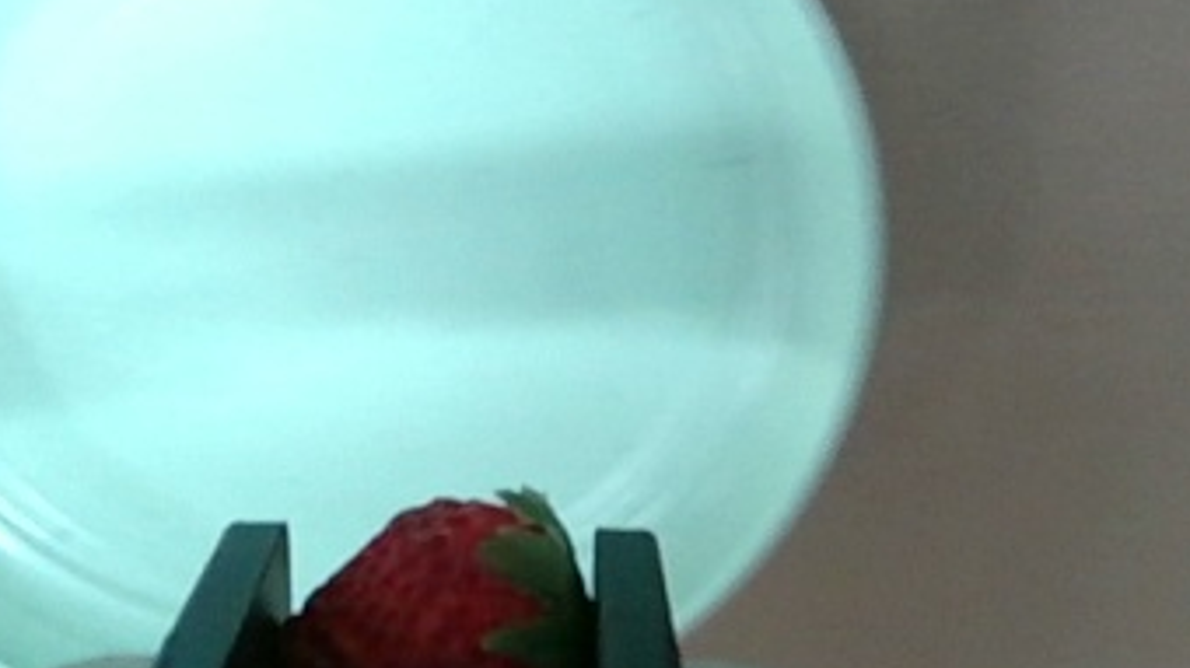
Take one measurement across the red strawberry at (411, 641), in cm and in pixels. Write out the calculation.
Actual size ≈ 3.3 cm
Endpoints: (285, 641), (593, 641)
Size in the image = 593 - 285 = 308 px
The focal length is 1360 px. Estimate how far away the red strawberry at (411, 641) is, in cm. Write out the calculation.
Depth = focal length × actual size / size in the image = 1360 × 3.3 / 308 = 14.6 cm
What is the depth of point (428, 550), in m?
0.140
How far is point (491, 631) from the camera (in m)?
0.134
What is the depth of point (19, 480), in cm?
26.0
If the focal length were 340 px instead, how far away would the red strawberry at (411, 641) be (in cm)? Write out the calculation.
Depth = focal length × actual size / size in the image = 340 × 3.3 / 308 = 3.6 cm
